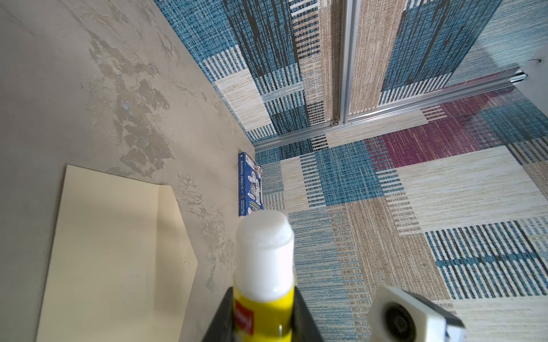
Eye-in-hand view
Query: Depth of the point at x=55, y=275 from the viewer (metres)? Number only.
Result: 0.159
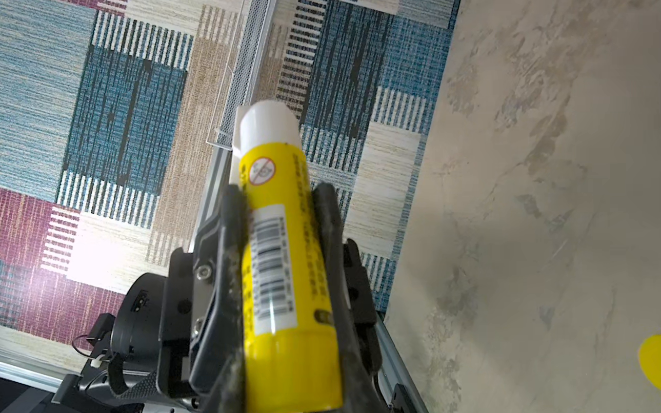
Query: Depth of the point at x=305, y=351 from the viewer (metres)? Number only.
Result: 0.086
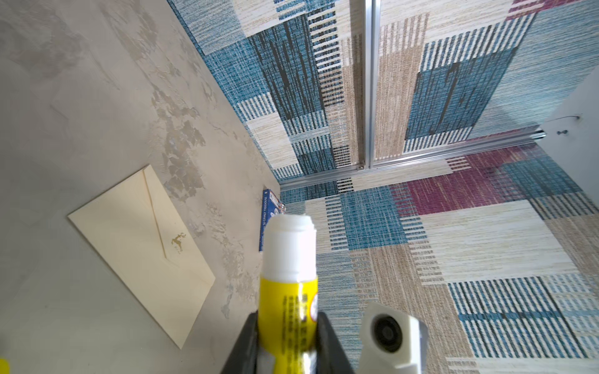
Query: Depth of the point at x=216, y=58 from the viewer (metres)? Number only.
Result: 0.519
